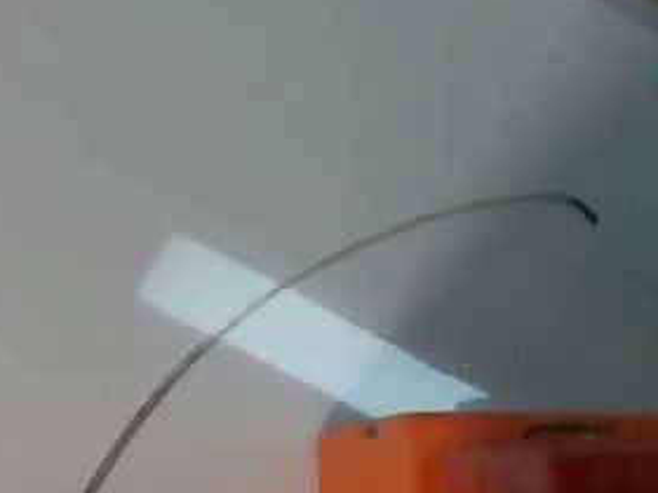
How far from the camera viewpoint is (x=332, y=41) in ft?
0.74

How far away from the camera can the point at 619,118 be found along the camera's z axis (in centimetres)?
23.4

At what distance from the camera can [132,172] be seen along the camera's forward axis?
0.712 feet

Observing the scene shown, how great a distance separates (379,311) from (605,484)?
0.11 meters

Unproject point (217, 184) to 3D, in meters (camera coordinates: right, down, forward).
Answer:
(-0.017, -0.010, 0.219)

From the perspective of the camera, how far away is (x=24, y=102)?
215 mm

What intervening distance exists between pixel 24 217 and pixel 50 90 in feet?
0.07

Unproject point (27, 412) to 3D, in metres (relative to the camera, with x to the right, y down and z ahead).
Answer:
(-0.044, 0.024, 0.208)

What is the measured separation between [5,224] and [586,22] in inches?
3.88

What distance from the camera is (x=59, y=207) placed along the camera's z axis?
0.702 ft

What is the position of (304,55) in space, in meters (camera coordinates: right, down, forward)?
(-0.004, -0.030, 0.225)

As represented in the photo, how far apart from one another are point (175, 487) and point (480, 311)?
0.05m

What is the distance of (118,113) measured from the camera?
8.58 inches

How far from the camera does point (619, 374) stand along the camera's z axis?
0.23 m

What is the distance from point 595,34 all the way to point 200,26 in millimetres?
65

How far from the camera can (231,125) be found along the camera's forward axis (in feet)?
0.72

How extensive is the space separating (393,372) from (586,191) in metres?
0.04

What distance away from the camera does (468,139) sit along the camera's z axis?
0.749ft
